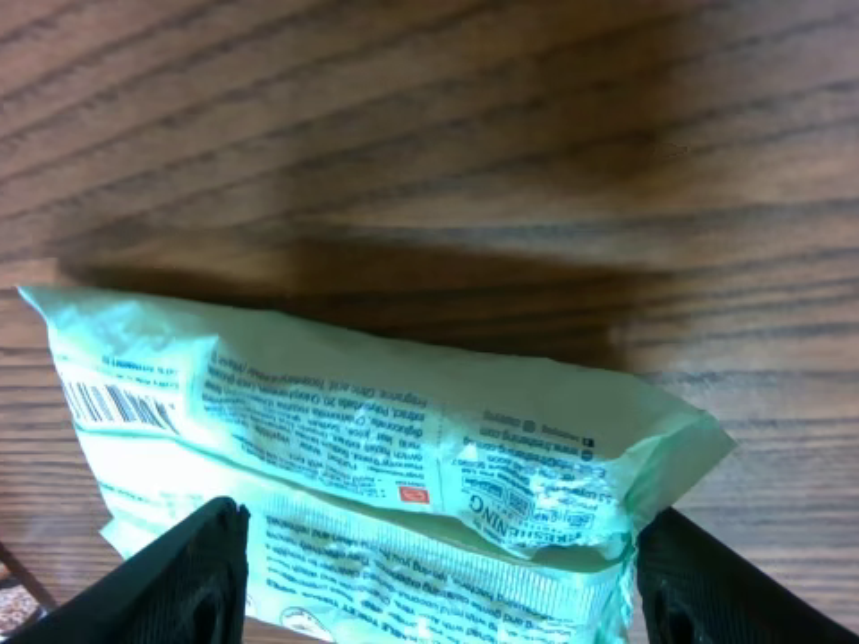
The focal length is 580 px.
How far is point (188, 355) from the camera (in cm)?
9.8
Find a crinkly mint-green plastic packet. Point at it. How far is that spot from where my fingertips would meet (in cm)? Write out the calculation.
Where the fingertips would meet: at (455, 532), depth ≈ 9.5 cm
Crinkly mint-green plastic packet: at (539, 448), depth ≈ 8.4 cm
Forward = object depth - fingertip depth = 8.4 - 9.5 = -1.1 cm
Right of the fingertips ≈ 1.2 cm
Down from the fingertips ≈ -1.6 cm
Total distance = √(forward² + right² + down²) = √((-1.1)² + 1.2² + (-1.6)²) = 2.3 cm
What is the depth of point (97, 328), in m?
0.103
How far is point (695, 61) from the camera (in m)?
0.081
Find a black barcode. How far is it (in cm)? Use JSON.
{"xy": [101, 403], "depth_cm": 10.9}
